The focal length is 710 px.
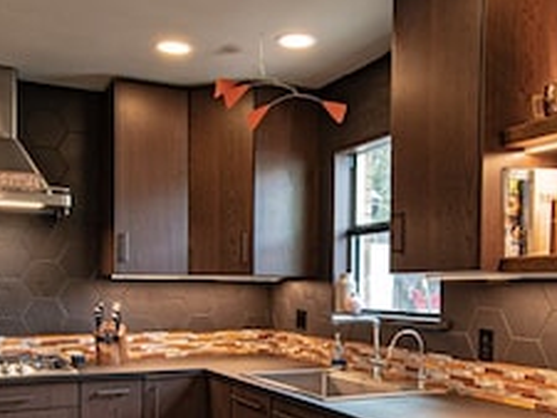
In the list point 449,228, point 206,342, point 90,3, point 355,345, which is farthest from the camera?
point 206,342

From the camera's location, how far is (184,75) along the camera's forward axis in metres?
3.84

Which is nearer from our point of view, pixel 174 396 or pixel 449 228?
pixel 449 228

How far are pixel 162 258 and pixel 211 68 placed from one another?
1044 millimetres

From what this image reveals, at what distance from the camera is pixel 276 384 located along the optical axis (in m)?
2.92

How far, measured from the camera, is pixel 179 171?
13.0ft

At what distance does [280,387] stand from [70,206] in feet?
5.76

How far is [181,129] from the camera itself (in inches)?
157

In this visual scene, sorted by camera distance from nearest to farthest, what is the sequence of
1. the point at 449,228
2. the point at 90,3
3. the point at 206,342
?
the point at 449,228
the point at 90,3
the point at 206,342

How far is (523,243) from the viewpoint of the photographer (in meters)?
2.15

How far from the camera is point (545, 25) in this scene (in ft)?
7.49

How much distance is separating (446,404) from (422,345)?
1.60ft

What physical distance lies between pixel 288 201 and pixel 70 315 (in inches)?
54.1

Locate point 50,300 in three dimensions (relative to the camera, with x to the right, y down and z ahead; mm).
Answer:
(-1253, 522, 3930)

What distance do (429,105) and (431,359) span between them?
3.46 feet

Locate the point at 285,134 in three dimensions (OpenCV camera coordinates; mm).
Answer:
(48, -392, 3977)

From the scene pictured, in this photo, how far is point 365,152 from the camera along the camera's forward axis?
3.78 meters

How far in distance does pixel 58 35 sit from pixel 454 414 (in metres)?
2.33

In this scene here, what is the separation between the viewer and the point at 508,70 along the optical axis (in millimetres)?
2225

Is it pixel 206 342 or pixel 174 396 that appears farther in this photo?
pixel 206 342

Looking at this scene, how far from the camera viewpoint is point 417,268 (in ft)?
7.98

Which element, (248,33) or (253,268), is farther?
(253,268)

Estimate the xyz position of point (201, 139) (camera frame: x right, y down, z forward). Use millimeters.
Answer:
(-418, -365, 4006)
